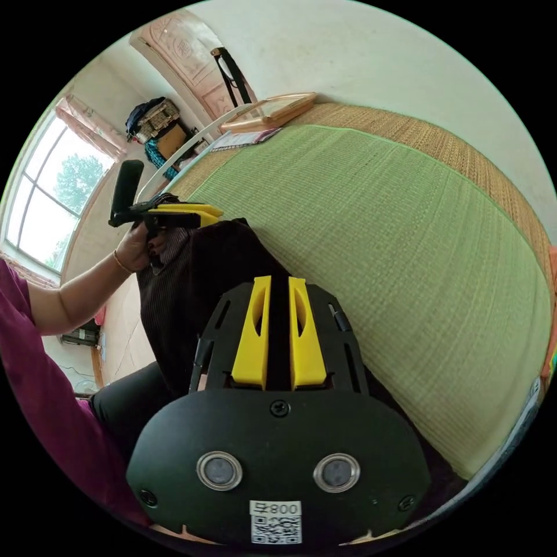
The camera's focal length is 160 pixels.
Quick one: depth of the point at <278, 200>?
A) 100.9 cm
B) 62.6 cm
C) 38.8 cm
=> C
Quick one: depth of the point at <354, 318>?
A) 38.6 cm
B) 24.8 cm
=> B
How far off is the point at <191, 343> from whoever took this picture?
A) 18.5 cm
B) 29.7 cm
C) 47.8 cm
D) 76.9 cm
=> B
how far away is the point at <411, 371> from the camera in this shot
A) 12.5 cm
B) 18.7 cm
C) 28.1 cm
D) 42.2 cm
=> B
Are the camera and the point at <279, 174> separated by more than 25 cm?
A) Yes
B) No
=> A
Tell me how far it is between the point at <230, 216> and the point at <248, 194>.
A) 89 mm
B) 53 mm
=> A
